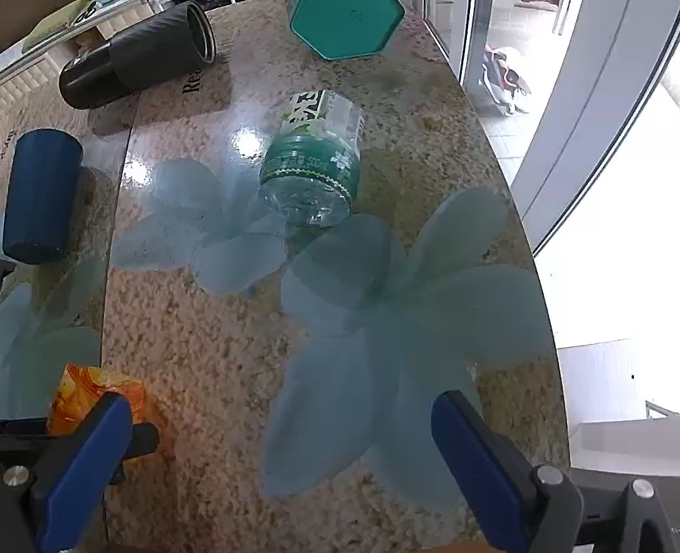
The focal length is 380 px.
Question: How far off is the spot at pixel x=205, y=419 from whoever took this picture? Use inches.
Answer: Its depth is about 9.0 inches.

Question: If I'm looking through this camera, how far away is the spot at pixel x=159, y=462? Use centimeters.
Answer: Estimated at 21.8 centimeters.

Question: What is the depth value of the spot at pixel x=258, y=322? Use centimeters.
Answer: The spot at pixel x=258, y=322 sits about 25.1 centimeters away.

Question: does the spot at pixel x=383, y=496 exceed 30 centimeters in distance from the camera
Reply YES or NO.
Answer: NO

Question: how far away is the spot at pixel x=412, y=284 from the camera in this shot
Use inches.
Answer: The depth is 9.9 inches.

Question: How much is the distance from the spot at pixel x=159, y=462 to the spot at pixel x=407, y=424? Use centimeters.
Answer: ~16.7 centimeters

